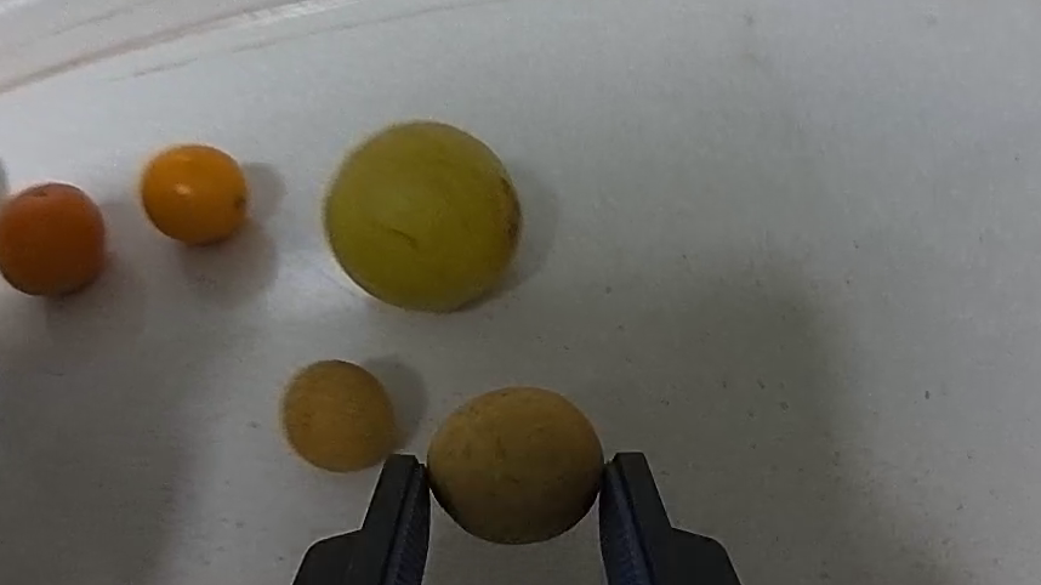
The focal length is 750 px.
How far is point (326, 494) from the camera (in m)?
0.163
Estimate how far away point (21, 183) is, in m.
0.260
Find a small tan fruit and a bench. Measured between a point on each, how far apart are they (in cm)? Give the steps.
Small tan fruit: at (513, 466), depth ≈ 10.5 cm
Bench: at (927, 409), depth ≈ 16.1 cm
Gap across the image ≈ 10.2 cm
Depth gap = 16.1 - 10.5 = 5.6 cm
Total distance = sqrt(gap across the image^2 + depth gap^2) = sqrt(10.2^2 + 5.6^2) = 11.6 cm
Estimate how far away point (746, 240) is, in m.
0.204
